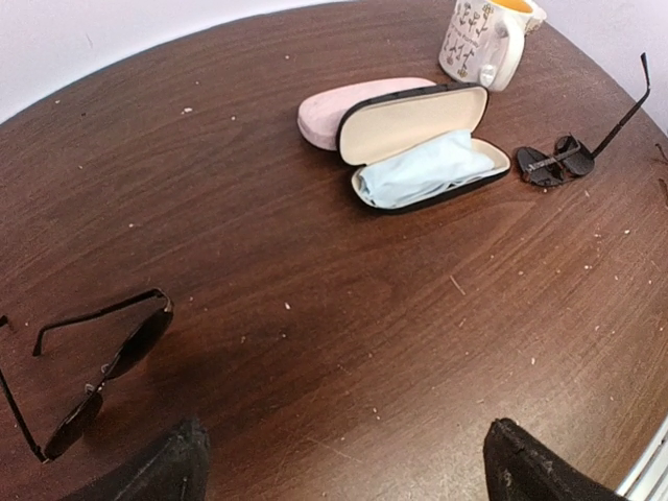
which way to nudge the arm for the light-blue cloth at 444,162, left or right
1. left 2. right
2
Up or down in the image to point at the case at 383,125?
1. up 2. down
1
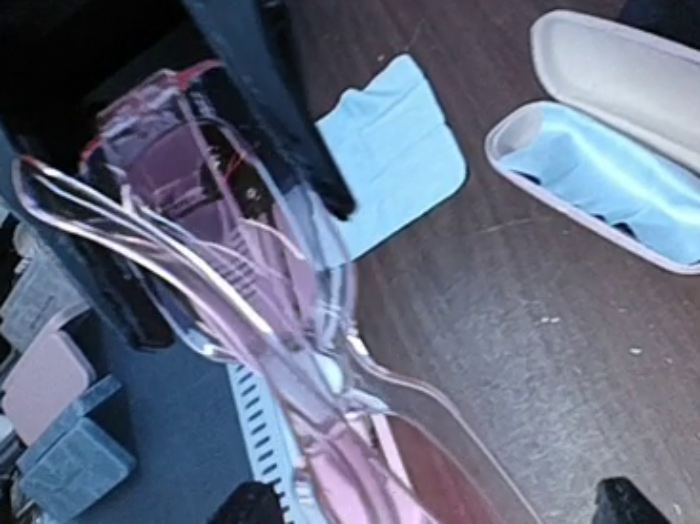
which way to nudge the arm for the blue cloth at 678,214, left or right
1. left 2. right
2
